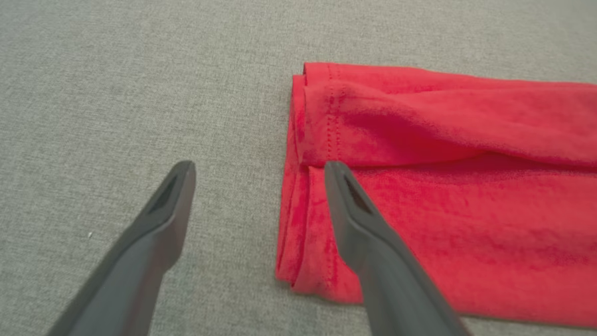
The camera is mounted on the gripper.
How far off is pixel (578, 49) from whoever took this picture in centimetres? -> ~27.7 centimetres
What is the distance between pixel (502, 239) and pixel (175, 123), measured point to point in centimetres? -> ~16.3 centimetres
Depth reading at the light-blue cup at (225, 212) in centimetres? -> The camera can't see the light-blue cup from here.
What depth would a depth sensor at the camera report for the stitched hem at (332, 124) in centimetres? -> ~14.5 centimetres
